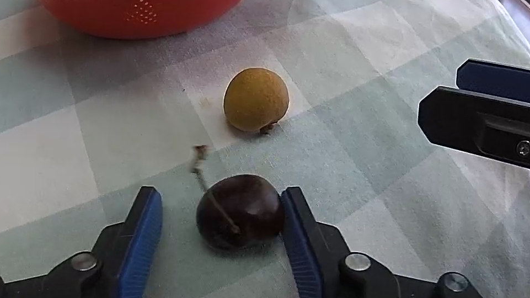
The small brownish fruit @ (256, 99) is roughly 27 millimeters across.
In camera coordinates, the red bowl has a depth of 149 millimeters.
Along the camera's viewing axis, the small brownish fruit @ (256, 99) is 139 millimeters out.
